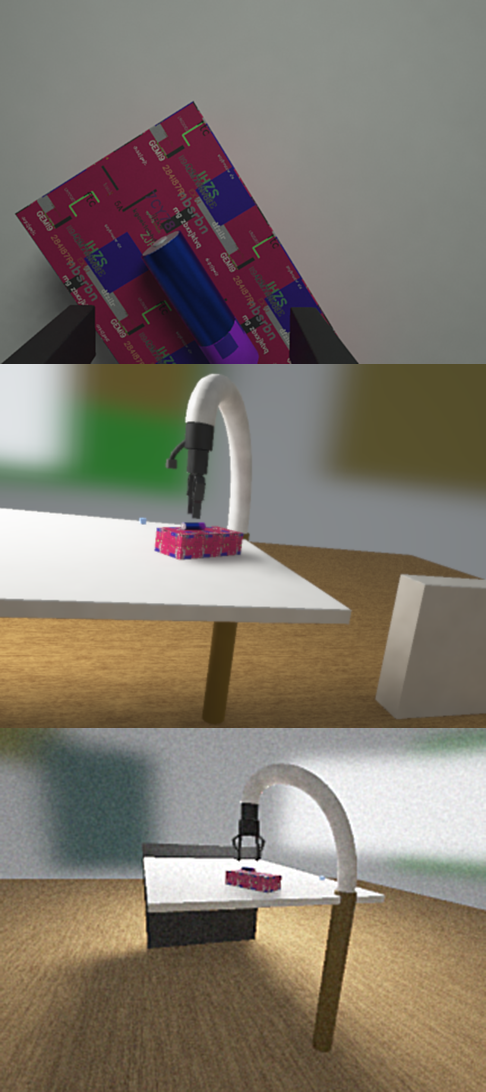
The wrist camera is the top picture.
pixel (482,129) camera distance (cm): 23
estimated depth of the box at (150,207) (cm): 15
the battery at (198,301) depth (from camera) (cm): 13
measured depth of pixel (227,243) (cm): 15
